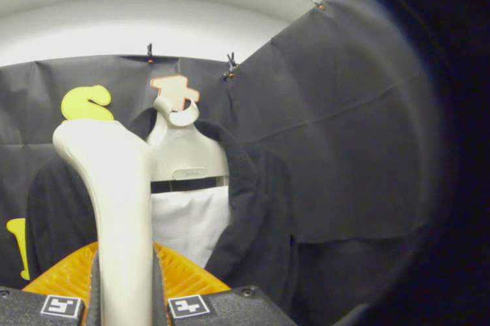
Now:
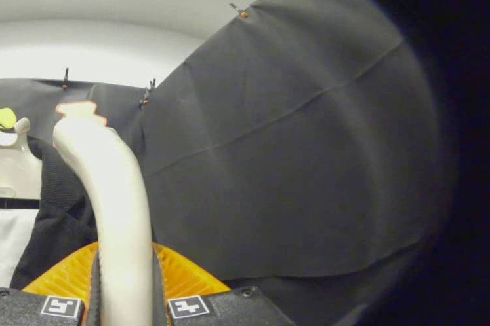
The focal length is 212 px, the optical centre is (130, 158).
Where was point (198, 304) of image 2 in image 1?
on the gripper
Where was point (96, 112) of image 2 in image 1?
[188, 85]
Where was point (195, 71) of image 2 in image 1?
[285, 50]
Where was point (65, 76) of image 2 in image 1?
[149, 52]
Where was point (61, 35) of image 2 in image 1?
[125, 11]
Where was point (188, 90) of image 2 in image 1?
[280, 67]
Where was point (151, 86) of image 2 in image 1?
[230, 59]
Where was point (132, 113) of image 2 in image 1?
[218, 86]
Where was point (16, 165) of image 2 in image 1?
[200, 145]
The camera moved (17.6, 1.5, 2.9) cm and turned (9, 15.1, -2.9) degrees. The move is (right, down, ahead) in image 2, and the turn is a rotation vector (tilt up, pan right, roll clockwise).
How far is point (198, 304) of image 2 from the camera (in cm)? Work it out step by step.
Match in image 1: it moves with the camera, so can't triangulate
Estimated depth ≈ 5.9 cm
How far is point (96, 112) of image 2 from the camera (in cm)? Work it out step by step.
Match in image 1: (188, 85)
Lens distortion: too large to triangulate
Estimated depth ≈ 85.9 cm
